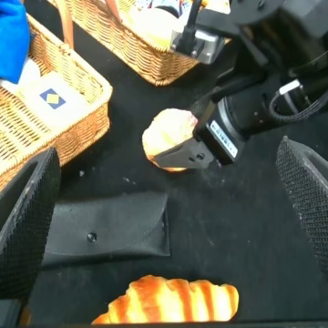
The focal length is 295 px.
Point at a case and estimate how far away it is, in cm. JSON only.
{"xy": [101, 238], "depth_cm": 29.4}
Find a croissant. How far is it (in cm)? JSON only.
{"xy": [169, 301], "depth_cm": 25.9}
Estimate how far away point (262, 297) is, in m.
0.310
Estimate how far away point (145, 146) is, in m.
0.370
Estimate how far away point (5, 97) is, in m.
0.394
